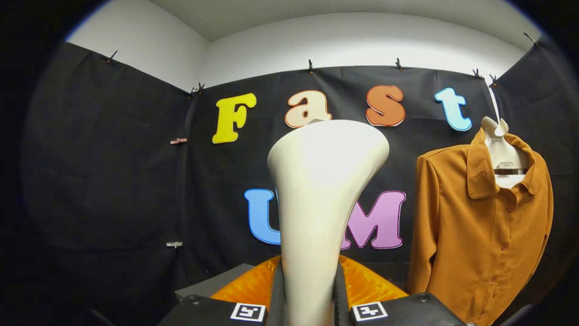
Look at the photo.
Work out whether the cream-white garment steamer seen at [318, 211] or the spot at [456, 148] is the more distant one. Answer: The spot at [456, 148]
